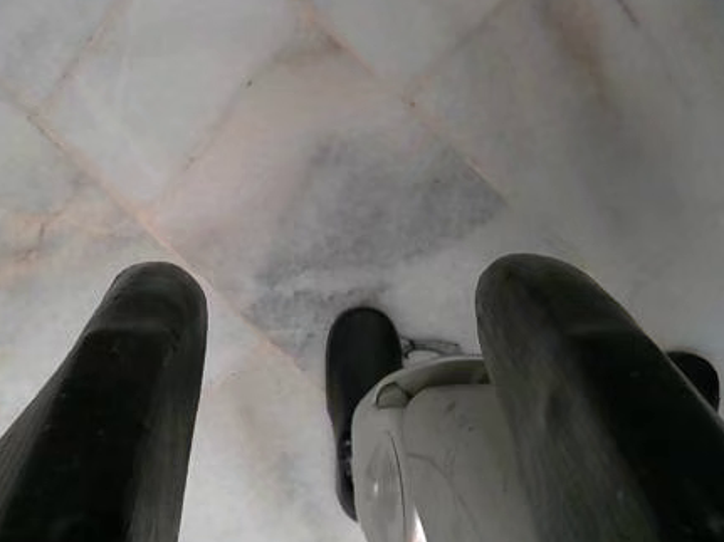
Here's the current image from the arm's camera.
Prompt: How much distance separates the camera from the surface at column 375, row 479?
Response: 30.9cm.

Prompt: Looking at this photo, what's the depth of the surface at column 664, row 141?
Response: 65.7cm.

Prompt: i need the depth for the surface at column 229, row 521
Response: 65.0cm.

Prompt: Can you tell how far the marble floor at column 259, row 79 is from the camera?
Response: 63.6cm.

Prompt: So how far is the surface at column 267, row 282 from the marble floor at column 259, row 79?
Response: 19.1cm.

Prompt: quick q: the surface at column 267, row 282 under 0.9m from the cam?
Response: Yes.

